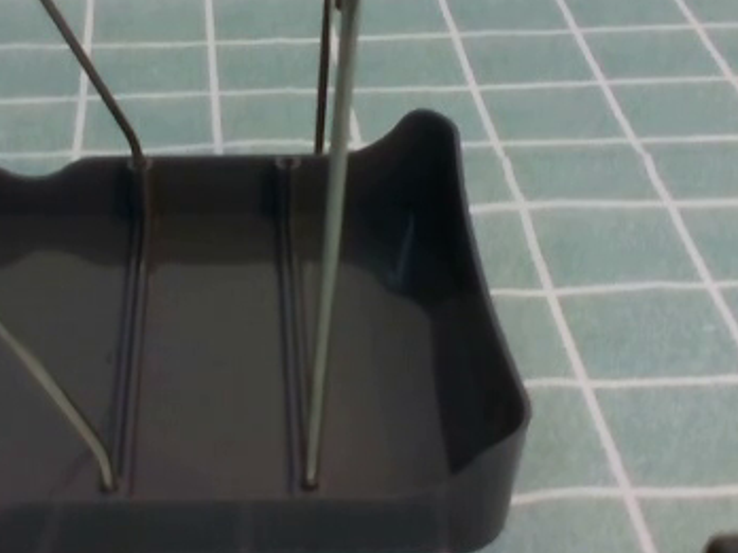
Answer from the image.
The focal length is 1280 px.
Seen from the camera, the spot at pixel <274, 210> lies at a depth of 16.9 inches.
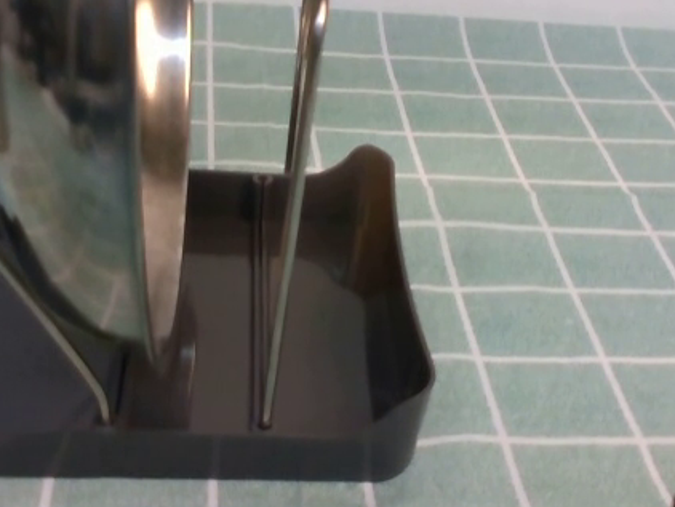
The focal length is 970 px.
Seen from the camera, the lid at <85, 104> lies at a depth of 8.2 inches.
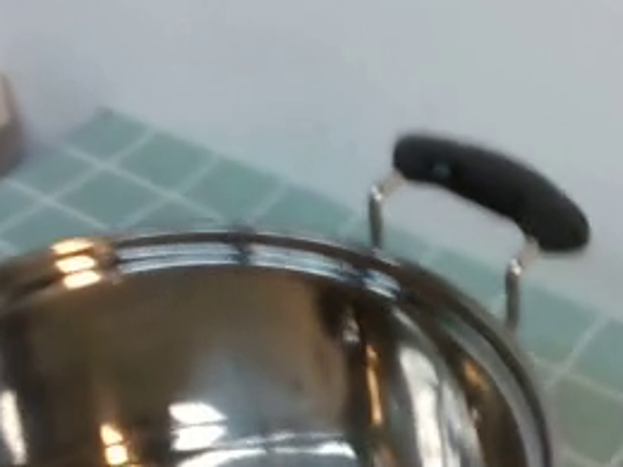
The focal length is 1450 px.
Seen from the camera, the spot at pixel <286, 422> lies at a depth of 21.1 inches.
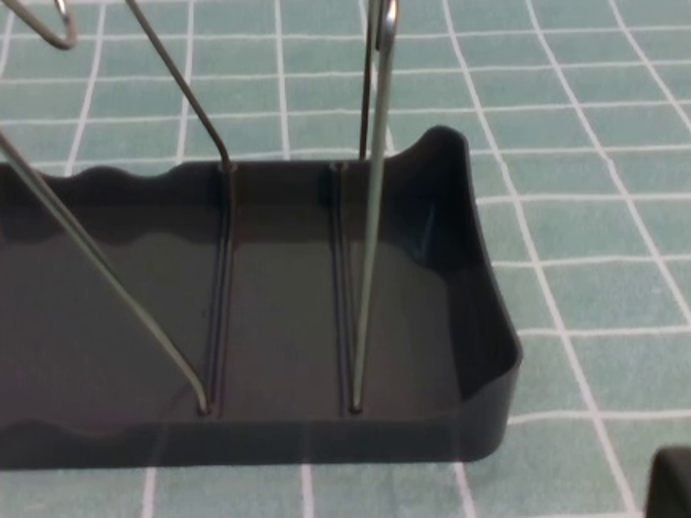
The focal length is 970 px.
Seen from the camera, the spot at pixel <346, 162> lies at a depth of 16.7 inches.
